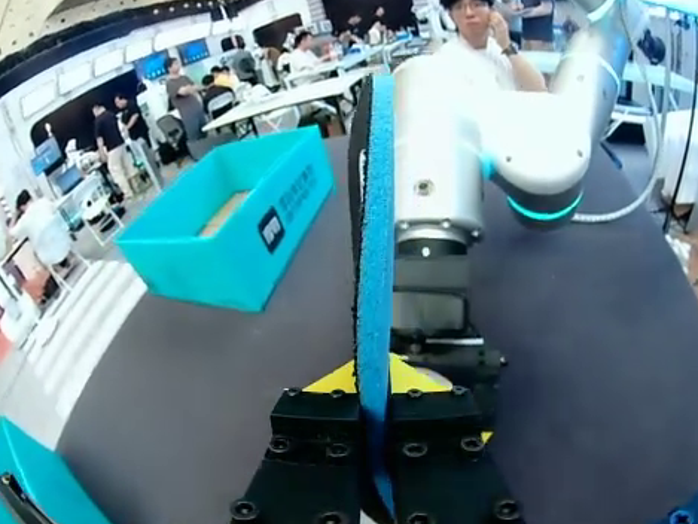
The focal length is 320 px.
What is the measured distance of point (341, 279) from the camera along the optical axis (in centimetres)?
46.2

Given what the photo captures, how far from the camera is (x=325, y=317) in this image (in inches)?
16.34

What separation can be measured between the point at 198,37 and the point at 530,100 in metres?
7.928

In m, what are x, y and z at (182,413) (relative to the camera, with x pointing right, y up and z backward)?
(-0.226, -0.204, -0.344)

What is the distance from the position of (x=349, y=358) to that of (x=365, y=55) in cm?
352.7

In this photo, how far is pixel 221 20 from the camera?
542.3 centimetres

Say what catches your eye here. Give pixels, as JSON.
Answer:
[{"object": "blue insole", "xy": [374, 246]}]

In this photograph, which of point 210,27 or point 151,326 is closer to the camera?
point 151,326

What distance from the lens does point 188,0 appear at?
4.703 m

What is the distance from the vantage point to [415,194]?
24.2 cm

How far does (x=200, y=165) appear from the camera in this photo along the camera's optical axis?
0.667 m

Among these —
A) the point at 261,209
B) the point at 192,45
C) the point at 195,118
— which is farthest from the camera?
the point at 192,45

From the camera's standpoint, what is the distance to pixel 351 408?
0.082m

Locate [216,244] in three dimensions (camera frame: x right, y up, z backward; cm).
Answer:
(-16.6, 1.9, -37.0)

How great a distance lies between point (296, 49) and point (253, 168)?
330.7 centimetres

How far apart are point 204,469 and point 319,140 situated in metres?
0.601

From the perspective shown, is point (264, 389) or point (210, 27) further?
point (210, 27)

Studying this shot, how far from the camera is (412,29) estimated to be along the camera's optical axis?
422.7cm
